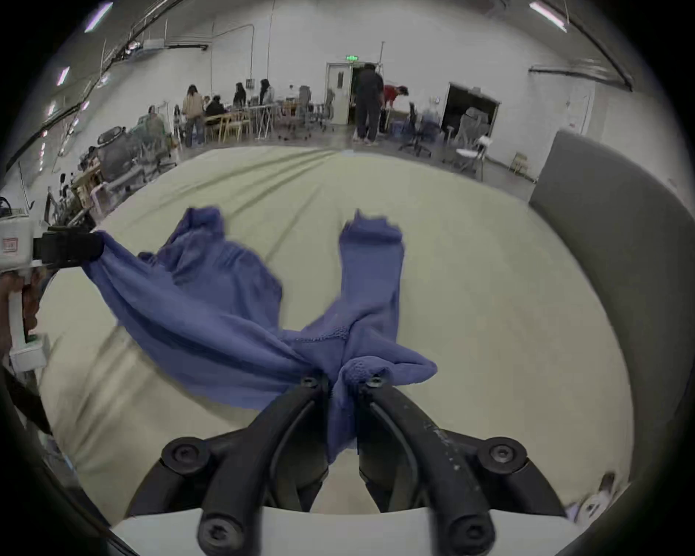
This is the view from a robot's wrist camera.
Which lies at a shorter distance from the camera: the spot at pixel (x=506, y=237) or the spot at pixel (x=428, y=320)?
Answer: The spot at pixel (x=428, y=320).
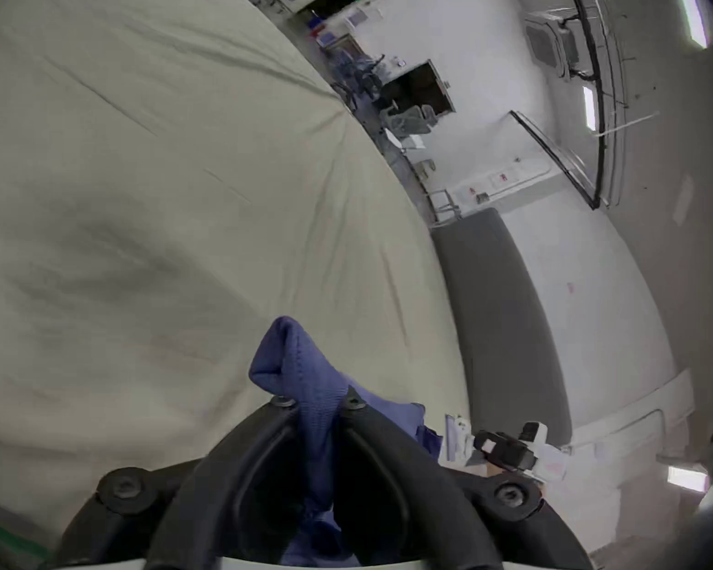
Which lies at a shorter distance from the camera: the spot at pixel (x=164, y=127) or the spot at pixel (x=428, y=96)?
Answer: The spot at pixel (x=164, y=127).
